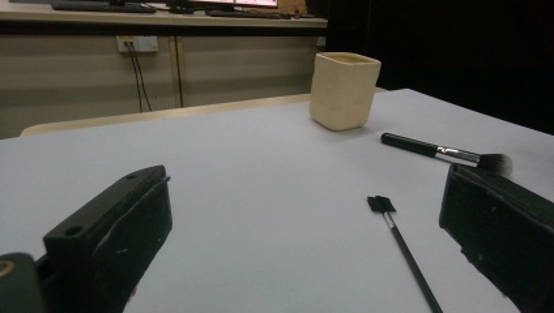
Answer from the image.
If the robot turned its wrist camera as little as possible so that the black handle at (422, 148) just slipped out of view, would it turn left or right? Left
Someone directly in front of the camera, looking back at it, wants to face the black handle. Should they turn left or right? Left
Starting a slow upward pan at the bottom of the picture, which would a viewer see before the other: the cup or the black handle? The black handle
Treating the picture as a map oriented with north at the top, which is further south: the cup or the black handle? The black handle
